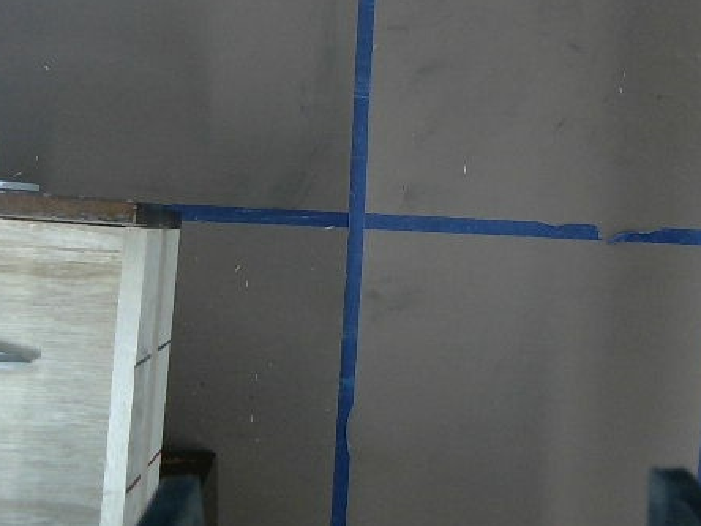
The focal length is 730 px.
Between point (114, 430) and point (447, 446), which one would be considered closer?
point (114, 430)

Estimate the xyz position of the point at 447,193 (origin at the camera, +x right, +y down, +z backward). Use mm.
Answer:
(61, -44, -458)

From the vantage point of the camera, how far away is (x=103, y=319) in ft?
1.14

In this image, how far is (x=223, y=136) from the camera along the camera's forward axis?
0.45 metres

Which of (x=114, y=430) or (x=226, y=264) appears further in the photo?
(x=226, y=264)

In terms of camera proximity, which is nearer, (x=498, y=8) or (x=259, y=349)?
(x=498, y=8)

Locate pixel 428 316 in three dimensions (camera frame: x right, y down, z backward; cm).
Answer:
(5.0, 3.4, -47.0)

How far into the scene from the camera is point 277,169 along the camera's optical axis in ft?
1.49

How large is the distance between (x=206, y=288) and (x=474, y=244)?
0.17 meters

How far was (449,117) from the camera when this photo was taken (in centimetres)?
45.1

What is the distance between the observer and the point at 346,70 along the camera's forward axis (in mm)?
446

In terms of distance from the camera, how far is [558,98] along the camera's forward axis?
45.0cm

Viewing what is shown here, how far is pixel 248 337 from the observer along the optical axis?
1.544ft

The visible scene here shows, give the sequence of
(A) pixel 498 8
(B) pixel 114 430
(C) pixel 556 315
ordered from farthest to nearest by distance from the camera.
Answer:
1. (C) pixel 556 315
2. (A) pixel 498 8
3. (B) pixel 114 430

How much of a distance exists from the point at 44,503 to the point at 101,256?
119mm

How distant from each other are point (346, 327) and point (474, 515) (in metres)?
0.15

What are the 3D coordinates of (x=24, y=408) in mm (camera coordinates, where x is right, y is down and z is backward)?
(-153, 68, -350)

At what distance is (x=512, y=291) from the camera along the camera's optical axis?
468 millimetres

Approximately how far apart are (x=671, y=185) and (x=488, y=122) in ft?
0.41

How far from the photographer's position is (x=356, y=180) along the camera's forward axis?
0.46 metres

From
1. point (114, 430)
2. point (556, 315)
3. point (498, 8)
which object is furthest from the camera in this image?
point (556, 315)

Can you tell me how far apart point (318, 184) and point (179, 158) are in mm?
87

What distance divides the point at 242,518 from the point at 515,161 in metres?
0.29
